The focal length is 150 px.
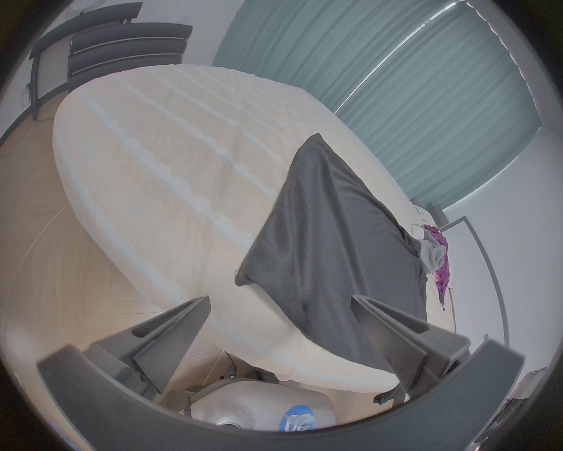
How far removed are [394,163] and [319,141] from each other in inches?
58.30

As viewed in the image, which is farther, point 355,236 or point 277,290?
point 355,236

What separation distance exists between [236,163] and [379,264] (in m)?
0.301

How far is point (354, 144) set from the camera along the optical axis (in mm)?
736

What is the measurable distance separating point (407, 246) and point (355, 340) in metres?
0.435

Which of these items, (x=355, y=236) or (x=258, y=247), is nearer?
(x=258, y=247)

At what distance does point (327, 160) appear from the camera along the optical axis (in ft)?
1.036

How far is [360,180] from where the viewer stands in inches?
15.48

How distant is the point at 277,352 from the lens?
117mm

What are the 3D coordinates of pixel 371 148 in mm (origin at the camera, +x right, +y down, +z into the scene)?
(911, -779, 1296)

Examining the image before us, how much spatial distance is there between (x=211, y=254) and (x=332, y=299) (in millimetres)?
140

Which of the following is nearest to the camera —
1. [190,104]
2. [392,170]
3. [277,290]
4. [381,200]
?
[277,290]

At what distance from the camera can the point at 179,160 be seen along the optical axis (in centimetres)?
13.9

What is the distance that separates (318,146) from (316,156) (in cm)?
6.1

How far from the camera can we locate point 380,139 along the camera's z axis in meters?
1.209

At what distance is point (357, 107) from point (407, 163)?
2.507 ft

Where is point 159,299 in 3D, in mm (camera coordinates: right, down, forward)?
(-102, 62, 99)

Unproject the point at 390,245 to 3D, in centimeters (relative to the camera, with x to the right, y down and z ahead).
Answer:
(27.7, 5.1, 33.0)

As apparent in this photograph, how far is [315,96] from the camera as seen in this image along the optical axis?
1195 mm

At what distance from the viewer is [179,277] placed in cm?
10.4

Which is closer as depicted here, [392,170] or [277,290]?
[277,290]

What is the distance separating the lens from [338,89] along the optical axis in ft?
3.521

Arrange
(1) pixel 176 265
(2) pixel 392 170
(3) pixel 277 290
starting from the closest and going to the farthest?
(1) pixel 176 265
(3) pixel 277 290
(2) pixel 392 170
